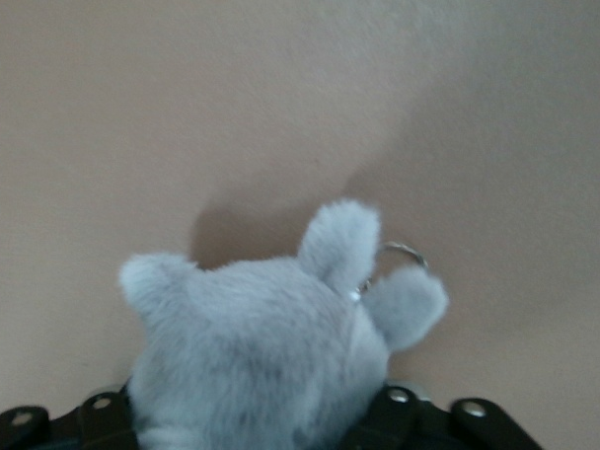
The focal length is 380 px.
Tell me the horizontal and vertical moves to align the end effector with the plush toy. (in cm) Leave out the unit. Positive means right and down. (0.4, -2.6)
